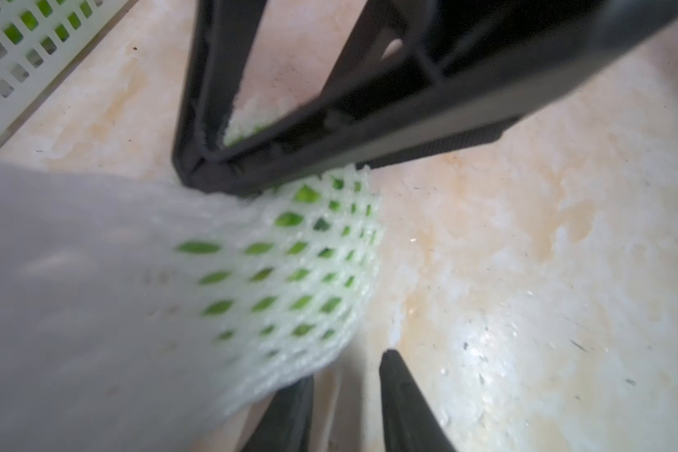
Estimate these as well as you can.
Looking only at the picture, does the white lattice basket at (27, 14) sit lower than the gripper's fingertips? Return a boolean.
false
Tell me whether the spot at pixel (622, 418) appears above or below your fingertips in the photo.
below
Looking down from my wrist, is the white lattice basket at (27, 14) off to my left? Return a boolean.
true
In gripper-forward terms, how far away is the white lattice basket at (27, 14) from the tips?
10.0 cm
